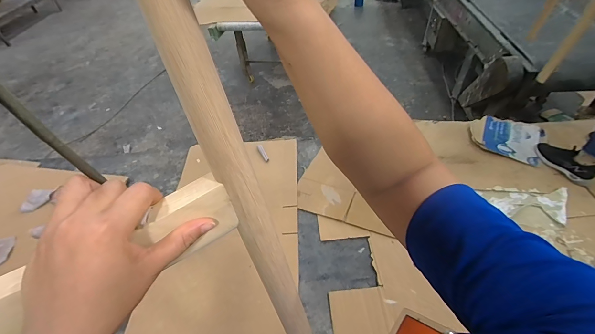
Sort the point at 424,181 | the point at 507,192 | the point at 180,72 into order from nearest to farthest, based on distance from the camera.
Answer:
1. the point at 180,72
2. the point at 424,181
3. the point at 507,192

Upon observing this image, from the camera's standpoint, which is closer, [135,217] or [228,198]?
[135,217]

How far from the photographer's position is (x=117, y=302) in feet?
0.717

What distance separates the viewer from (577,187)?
107.3 centimetres

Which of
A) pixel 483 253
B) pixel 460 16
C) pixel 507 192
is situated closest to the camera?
pixel 483 253

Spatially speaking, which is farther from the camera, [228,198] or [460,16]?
[460,16]

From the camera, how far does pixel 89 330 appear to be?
207mm

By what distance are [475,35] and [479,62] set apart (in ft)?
0.719

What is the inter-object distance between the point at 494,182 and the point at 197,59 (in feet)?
4.120

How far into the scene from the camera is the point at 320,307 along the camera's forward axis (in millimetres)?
895

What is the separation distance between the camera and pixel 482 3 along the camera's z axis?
213.5 centimetres

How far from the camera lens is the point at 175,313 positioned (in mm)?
925

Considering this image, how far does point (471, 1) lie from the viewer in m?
2.249

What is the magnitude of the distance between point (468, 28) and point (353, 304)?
232.1 centimetres

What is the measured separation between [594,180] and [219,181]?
4.593ft

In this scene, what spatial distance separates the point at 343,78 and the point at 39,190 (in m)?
1.627

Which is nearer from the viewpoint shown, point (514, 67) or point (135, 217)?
point (135, 217)

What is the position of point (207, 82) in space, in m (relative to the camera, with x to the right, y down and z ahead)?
(-0.069, -0.065, 0.224)

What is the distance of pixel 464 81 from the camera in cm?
224.4

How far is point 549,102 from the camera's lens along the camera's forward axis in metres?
2.216

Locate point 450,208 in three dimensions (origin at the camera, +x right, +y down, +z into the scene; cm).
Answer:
(14.1, 3.8, 26.8)

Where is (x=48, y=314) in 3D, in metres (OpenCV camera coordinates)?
(-0.175, 0.104, 0.205)

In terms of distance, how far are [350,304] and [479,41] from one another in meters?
2.092
